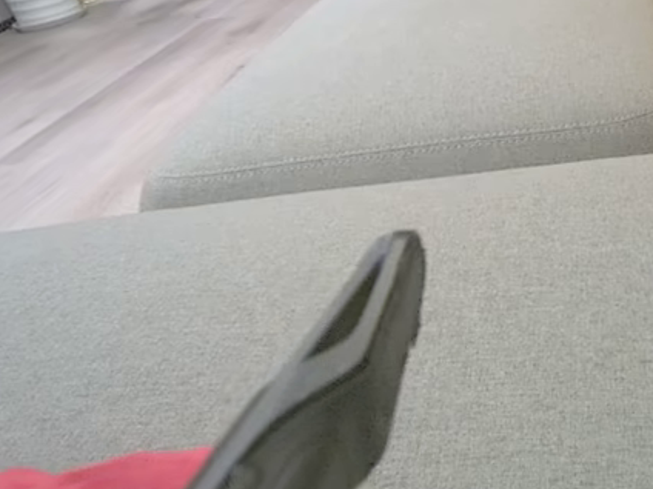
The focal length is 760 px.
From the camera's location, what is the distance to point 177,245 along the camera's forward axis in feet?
1.802

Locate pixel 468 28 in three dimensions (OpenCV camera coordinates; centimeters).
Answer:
(15.5, -24.6, 84.5)

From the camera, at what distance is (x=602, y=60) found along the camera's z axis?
71.4cm

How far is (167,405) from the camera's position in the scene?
1.279ft

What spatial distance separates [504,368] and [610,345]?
4.8cm

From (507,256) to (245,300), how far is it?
14.4 centimetres

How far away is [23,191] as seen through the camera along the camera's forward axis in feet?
6.314

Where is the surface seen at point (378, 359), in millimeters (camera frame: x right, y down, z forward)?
(6, 13, 90)

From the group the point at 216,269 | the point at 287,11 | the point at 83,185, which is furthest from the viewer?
the point at 287,11

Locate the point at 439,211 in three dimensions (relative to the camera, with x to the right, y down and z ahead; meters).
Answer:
(0.070, -0.021, 0.485)

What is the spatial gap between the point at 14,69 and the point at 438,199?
287.0 cm

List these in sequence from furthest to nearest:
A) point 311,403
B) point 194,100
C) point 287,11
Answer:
1. point 287,11
2. point 194,100
3. point 311,403

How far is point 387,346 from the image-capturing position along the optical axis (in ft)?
0.301

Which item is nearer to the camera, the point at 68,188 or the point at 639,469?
the point at 639,469

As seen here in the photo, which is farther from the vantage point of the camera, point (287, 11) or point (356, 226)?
point (287, 11)

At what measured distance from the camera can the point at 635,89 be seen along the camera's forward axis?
665 millimetres

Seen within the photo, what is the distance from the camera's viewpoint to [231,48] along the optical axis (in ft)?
8.585

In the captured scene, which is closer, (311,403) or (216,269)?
(311,403)

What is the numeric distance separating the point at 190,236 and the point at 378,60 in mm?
359

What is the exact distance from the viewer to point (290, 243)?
49.7 cm

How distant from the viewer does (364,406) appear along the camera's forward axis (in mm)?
87

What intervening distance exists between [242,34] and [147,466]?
2.611m

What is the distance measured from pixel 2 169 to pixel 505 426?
1992 millimetres
